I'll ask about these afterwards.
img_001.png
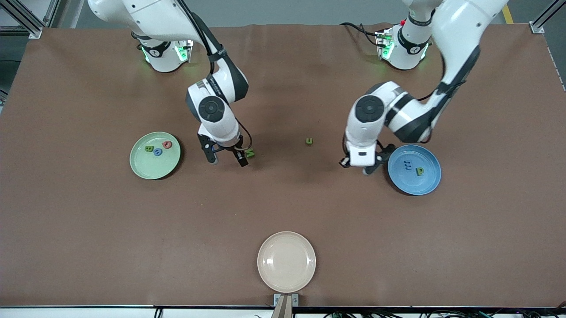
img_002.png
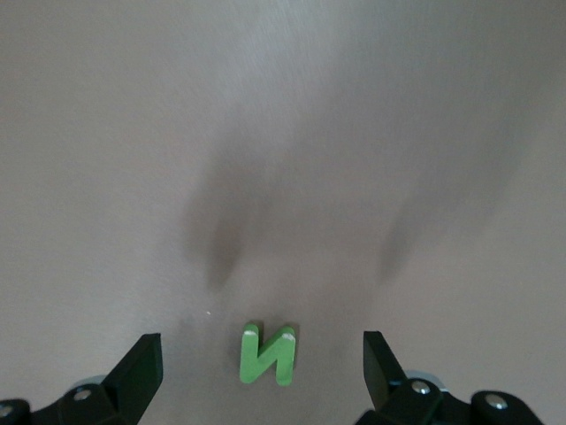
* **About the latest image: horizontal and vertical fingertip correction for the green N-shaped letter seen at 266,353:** 0.1 centimetres to the right, then 2.2 centimetres down
